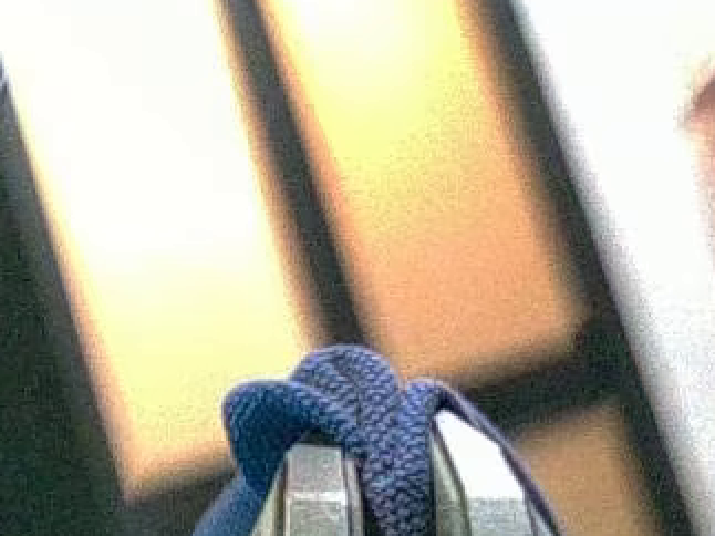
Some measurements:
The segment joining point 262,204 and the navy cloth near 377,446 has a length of 0.869 m.
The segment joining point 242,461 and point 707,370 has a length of 1.002 m.
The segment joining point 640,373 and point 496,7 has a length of 0.444 m.
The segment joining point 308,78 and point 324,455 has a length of 0.931 m.
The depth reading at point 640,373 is 0.989 m.
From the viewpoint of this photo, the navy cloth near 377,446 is 0.093 m away.
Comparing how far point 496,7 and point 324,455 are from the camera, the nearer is point 324,455.
